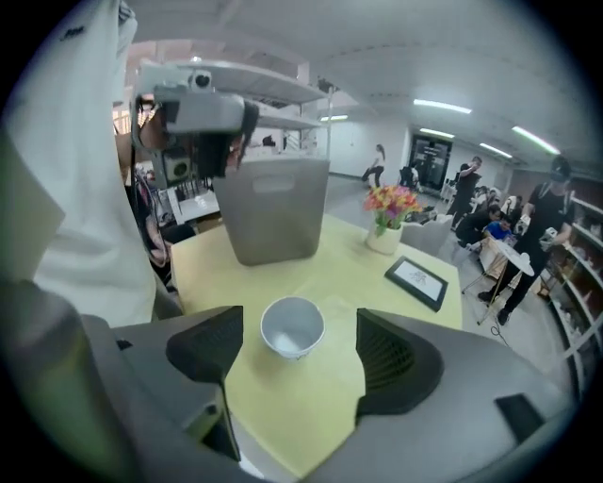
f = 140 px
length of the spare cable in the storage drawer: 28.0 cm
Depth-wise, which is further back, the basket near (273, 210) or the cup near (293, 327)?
the basket
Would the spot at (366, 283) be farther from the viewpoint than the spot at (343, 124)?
no
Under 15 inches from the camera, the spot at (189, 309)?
yes
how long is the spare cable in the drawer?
28.0 cm
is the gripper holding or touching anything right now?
it doesn't look like it's holding anything, as the jaws are open with the cup sitting between and beyond them.
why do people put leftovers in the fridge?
the cold slows down bacteria, so the food stays safe to eat for longer.
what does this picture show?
it's a fisheye view from a gripper over a yellow table with a cup, a grey basket and some flowers, in a busy indoor room.
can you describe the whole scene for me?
a gripper is reaching over a table with a yellow top that has a pale cup, a tall grey basket, a pot of colourful flowers and a dark-framed picture or tablet on it. behind it is a big room with shelves, ceiling lights and several people standing or sitting around. someone in a white top is close by on the left.
